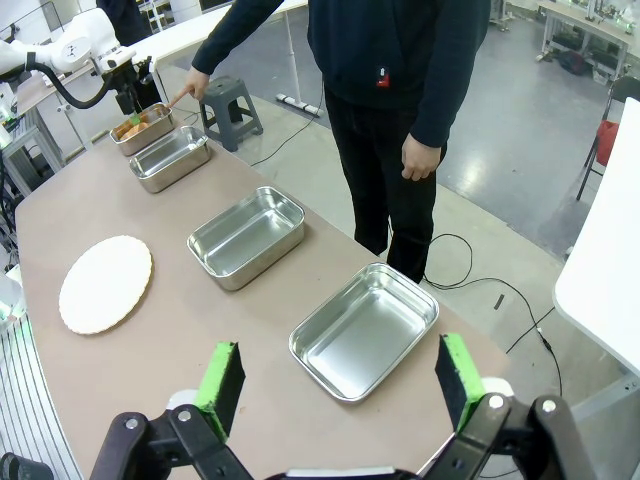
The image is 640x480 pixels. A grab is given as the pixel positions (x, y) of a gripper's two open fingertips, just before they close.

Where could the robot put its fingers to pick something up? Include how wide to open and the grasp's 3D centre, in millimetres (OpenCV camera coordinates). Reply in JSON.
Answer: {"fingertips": [[326, 294], [365, 309]], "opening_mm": 62, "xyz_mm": [36, 79, 513]}

